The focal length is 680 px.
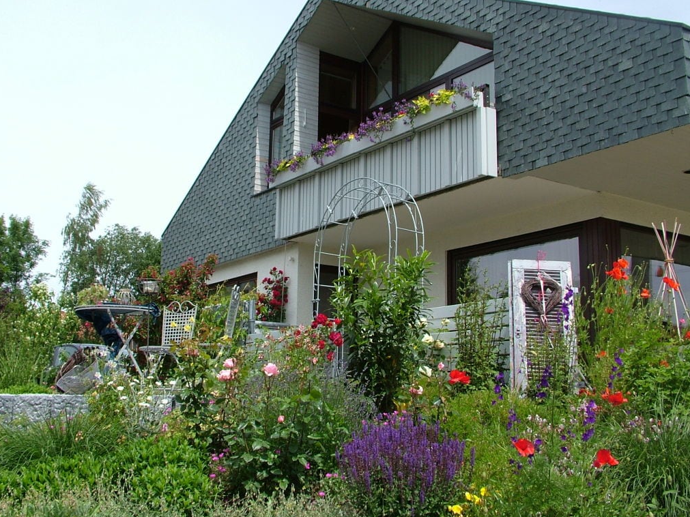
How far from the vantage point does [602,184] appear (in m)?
7.69

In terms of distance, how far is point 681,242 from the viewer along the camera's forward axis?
353 inches

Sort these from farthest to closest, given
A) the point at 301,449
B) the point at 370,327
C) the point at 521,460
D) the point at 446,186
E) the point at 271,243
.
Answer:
the point at 271,243
the point at 446,186
the point at 370,327
the point at 301,449
the point at 521,460

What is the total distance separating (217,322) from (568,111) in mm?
5194

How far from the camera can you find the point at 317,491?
3914 millimetres

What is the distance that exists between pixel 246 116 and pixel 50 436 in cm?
944

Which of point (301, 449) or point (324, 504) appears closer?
point (324, 504)

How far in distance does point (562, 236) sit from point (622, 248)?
2.29 ft

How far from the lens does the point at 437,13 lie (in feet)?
28.5

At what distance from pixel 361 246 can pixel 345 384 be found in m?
6.48

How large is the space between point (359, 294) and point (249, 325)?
11.1 ft

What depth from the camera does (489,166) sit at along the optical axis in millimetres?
7518

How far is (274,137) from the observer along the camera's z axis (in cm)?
1246

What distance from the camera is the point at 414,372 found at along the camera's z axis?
5.56 metres

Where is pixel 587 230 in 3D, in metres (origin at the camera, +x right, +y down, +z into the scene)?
(2.83, -0.32, 8.02)

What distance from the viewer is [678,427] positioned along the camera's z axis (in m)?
3.81

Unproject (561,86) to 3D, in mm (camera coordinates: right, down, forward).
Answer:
(2251, -1788, 7102)

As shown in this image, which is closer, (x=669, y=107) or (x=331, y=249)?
(x=669, y=107)

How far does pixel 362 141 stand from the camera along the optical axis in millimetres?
9274

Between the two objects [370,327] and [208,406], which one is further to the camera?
[370,327]

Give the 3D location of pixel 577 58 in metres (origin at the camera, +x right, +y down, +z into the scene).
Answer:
(2.37, -2.04, 6.97)

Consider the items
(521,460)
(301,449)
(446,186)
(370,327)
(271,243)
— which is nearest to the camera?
(521,460)

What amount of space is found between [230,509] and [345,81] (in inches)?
376
